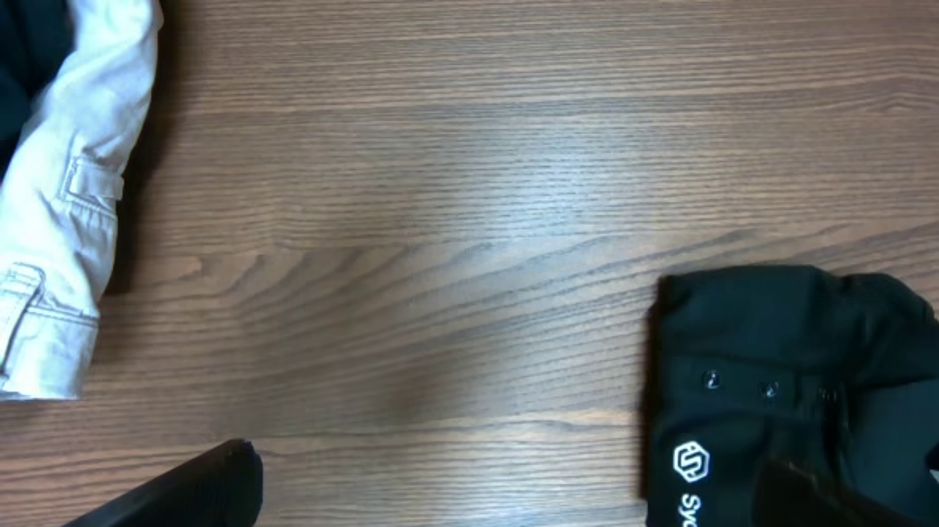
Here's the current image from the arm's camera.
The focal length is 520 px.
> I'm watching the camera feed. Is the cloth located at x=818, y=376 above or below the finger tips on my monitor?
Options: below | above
above
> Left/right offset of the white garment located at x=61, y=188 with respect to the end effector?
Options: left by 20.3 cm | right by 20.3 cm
left by 20.3 cm
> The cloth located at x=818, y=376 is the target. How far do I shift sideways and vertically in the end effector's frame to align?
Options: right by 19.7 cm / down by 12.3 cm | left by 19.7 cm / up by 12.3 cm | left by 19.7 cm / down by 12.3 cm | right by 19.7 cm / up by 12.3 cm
right by 19.7 cm / down by 12.3 cm
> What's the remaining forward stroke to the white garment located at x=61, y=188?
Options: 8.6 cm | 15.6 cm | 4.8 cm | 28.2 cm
15.6 cm
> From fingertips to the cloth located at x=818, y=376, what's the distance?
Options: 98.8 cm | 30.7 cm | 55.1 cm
30.7 cm
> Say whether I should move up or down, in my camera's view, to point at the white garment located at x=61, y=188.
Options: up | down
up
